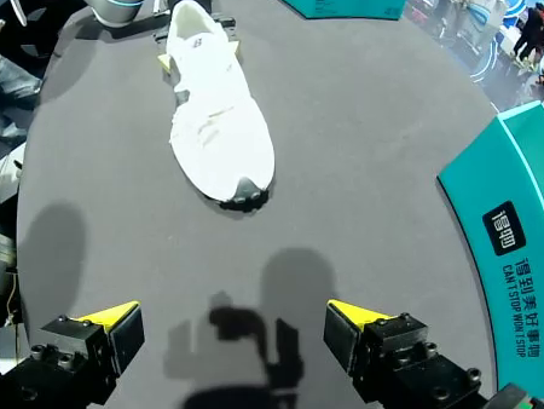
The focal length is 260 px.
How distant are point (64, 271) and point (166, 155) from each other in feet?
0.66

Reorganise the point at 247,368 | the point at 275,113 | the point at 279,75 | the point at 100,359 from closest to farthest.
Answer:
the point at 100,359, the point at 247,368, the point at 275,113, the point at 279,75

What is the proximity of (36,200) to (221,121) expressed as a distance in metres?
0.31

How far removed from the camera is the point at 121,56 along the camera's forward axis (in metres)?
0.39

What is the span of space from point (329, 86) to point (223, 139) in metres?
0.22

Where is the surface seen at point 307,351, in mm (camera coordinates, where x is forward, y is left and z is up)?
(223, -40, -144)

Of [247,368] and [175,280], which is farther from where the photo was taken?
[175,280]

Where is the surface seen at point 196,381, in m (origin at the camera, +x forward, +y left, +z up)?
(0.203, 0.069, -0.177)

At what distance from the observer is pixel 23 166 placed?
285 millimetres

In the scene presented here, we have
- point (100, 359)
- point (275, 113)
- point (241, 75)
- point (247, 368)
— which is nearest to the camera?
point (100, 359)

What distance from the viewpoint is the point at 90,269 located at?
23.7 cm

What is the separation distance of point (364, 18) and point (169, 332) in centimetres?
71.7

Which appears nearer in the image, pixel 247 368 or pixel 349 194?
pixel 247 368

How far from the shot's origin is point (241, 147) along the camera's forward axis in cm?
24.1

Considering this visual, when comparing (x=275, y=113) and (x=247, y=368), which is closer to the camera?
(x=247, y=368)

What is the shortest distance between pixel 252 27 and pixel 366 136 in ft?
1.05

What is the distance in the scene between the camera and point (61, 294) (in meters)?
0.22

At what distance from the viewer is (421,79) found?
394 mm

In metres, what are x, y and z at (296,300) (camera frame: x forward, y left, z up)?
(0.243, -0.027, -0.095)

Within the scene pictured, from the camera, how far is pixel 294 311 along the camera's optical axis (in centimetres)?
23.8

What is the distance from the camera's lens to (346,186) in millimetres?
293

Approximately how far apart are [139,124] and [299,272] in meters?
0.29

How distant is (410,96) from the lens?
1.210 feet
